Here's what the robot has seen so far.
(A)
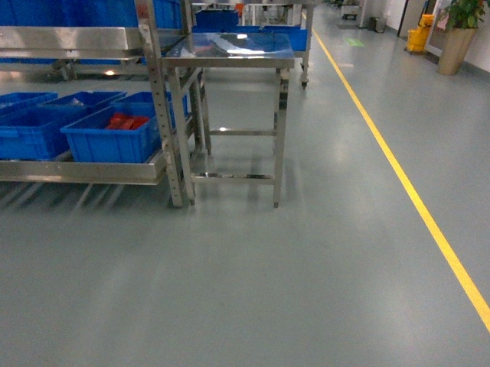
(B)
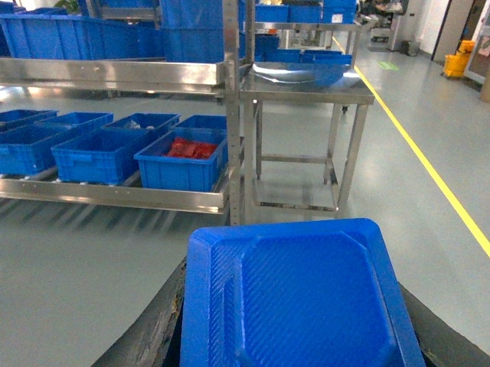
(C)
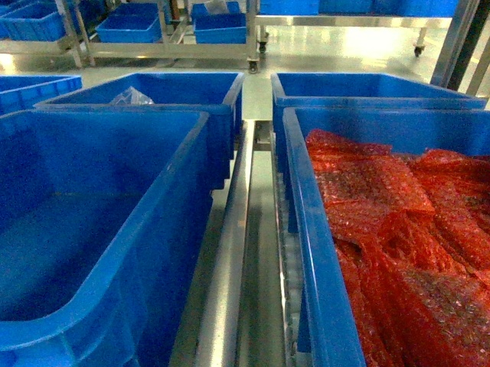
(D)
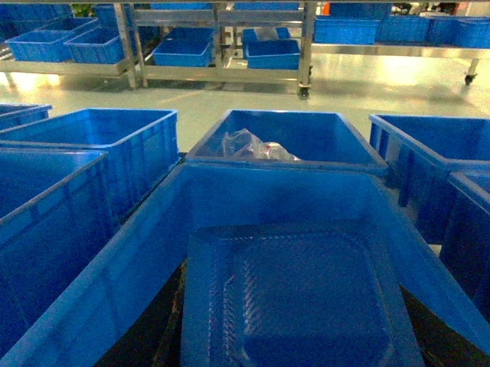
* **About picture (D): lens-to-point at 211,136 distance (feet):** 2
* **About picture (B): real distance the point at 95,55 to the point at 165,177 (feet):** 2
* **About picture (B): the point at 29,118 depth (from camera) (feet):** 7
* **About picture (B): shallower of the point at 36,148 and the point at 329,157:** point at 36,148
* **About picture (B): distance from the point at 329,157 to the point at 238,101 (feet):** 3
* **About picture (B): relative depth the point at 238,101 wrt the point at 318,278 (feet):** 4
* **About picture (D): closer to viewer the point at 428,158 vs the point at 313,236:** point at 313,236
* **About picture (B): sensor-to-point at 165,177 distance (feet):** 5
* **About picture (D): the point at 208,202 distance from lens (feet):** 2
